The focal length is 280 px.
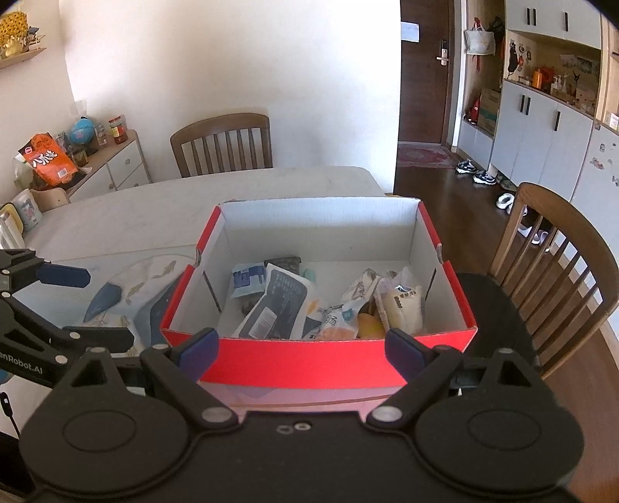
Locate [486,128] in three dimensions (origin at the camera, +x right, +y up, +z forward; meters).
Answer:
(1.677, 1.235, 2.018)

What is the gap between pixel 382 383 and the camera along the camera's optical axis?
27.6 cm

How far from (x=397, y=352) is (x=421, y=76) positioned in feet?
10.365

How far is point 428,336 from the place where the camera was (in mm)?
211

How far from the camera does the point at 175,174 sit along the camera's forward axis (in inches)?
53.88

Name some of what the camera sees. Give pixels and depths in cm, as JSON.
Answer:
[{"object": "dark wooden door", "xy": [424, 77], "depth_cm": 231.2}, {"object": "plain white wall", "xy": [232, 58], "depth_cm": 99.6}]

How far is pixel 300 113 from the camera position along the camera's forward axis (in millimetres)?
1196

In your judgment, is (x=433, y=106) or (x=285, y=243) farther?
(x=433, y=106)

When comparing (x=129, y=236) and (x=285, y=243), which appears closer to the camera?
(x=285, y=243)

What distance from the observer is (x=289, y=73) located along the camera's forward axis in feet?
3.483

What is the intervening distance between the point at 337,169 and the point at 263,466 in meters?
0.705

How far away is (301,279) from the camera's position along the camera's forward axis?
32.6cm

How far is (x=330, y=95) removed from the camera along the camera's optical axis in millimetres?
1133

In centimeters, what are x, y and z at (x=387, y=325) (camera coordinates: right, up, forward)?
(8.5, -6.1, 27.5)

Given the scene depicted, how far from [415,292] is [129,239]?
1.841ft

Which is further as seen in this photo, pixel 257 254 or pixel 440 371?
pixel 257 254

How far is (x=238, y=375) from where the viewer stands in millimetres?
277

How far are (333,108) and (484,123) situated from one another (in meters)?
1.840
